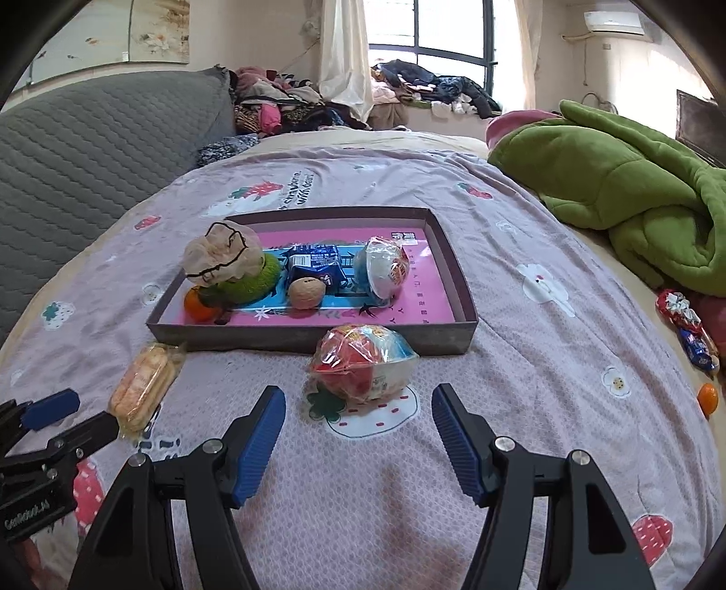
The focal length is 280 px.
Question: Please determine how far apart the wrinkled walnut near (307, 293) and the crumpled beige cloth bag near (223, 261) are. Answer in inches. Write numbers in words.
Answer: four inches

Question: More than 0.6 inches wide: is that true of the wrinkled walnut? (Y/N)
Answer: Y

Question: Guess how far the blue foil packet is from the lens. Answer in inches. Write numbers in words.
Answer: ten inches

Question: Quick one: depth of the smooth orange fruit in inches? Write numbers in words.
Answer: nine inches

